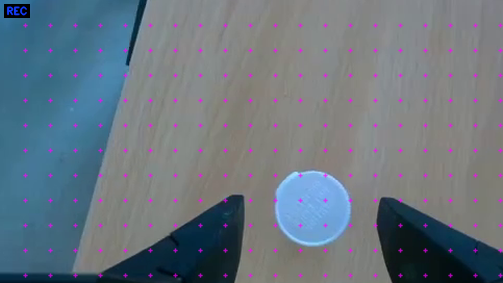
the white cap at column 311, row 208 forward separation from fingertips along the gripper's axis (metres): 0.009
